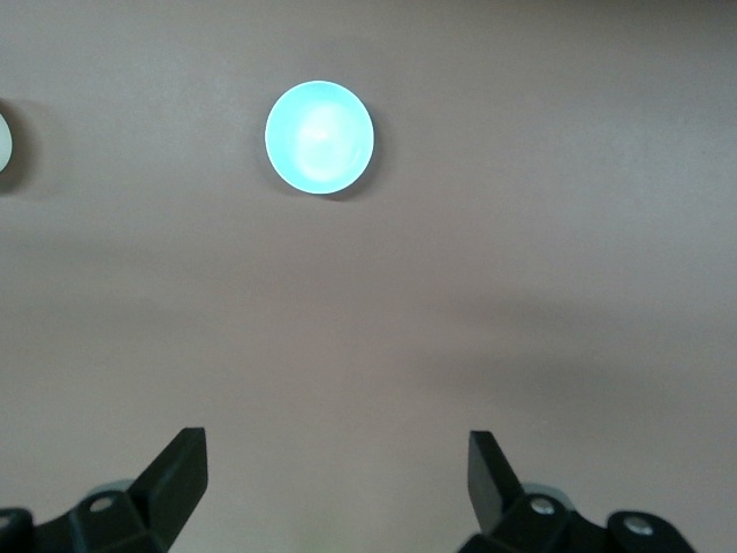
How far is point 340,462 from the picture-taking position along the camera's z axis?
24.15 inches

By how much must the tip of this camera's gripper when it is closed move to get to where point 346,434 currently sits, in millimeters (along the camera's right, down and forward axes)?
(-24, 153, 441)

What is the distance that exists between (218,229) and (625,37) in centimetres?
53.1

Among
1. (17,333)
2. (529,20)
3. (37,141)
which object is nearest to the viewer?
(529,20)

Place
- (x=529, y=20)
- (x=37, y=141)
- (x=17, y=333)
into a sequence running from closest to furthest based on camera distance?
(x=529, y=20) → (x=37, y=141) → (x=17, y=333)

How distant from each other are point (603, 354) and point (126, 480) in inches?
26.39

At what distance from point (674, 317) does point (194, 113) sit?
0.65 m

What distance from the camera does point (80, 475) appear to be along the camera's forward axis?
0.63 metres

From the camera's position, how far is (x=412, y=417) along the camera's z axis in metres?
0.60

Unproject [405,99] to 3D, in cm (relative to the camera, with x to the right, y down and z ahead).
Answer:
(4.1, -21.0, 52.3)

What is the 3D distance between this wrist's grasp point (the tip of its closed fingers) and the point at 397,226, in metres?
0.41

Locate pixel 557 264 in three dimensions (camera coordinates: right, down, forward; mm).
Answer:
(233, -17, 555)

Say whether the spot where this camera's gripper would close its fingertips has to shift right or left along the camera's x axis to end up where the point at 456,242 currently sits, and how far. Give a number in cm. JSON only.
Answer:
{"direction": "right", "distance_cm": 11.6}

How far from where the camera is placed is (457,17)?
1.657 ft

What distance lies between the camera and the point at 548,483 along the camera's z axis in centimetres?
61.3

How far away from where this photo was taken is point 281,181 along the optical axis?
0.54m

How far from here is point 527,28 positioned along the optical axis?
0.51 m

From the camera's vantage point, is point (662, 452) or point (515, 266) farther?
point (662, 452)

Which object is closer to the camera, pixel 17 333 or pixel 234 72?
pixel 234 72

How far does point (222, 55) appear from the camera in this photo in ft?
1.70

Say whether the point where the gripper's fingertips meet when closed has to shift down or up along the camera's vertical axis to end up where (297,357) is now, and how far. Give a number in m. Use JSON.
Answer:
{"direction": "down", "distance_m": 0.044}

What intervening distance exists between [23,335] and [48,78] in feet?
1.08

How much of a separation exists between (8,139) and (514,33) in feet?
2.01

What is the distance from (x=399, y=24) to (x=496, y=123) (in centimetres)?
16.0

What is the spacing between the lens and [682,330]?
0.57m

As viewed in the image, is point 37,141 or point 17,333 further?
point 17,333

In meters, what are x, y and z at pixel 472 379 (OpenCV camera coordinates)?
(0.133, 0.133, 0.586)
